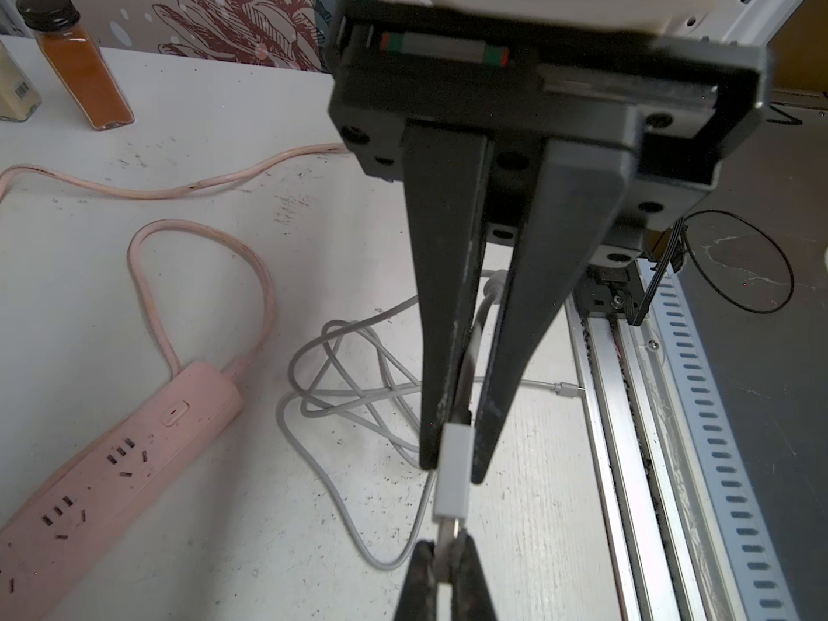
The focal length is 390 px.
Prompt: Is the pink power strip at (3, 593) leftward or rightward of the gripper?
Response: left

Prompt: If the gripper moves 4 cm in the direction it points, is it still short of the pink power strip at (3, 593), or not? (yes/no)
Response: yes

